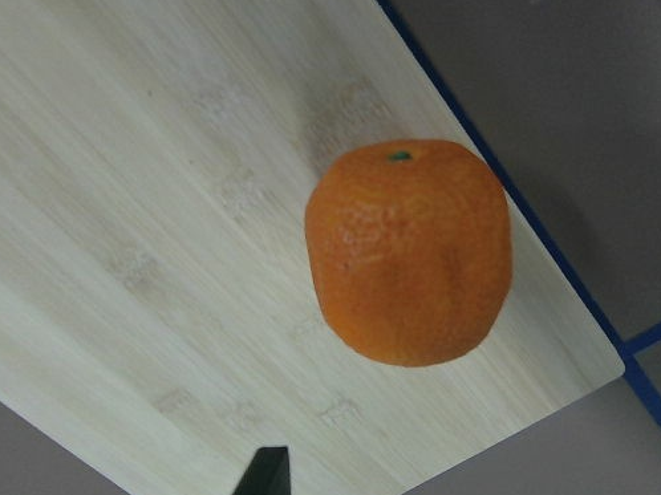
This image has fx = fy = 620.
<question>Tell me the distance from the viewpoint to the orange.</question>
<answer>19cm or so.</answer>
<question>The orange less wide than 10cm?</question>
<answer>yes</answer>
